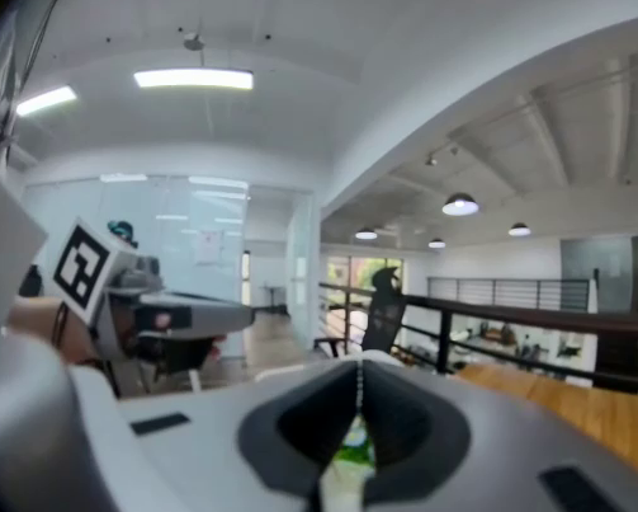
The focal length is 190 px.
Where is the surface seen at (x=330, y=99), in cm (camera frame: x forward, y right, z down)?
(237.8, 6.6, -228.4)

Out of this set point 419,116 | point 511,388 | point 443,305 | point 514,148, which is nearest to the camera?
point 511,388

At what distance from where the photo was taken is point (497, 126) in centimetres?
207.7

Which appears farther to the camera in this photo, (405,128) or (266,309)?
(266,309)

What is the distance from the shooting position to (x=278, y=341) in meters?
3.165

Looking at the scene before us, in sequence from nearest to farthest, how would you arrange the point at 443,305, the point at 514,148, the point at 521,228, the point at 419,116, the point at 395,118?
the point at 443,305 < the point at 419,116 < the point at 395,118 < the point at 514,148 < the point at 521,228

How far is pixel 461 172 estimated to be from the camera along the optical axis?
3490 millimetres

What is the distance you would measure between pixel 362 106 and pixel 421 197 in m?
3.933

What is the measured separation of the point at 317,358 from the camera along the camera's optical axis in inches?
92.81

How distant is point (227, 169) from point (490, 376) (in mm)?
3265

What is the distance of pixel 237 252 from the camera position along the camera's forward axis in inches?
98.96

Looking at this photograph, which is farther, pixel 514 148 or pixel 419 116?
pixel 514 148

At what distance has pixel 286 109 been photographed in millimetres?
2663

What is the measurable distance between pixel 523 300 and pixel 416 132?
6436mm

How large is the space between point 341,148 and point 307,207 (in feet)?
3.374

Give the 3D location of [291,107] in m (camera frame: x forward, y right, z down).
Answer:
(2.619, -0.526, -2.306)

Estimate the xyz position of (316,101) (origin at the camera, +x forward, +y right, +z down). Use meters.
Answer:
(2.458, -0.136, -2.312)

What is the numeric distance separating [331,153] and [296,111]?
903 mm

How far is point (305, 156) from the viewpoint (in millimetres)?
2877

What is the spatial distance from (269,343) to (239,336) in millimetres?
734

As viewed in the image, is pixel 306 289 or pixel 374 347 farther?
pixel 306 289

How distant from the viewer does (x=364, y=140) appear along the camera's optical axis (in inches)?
71.42

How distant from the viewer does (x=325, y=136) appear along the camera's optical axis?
3.026m
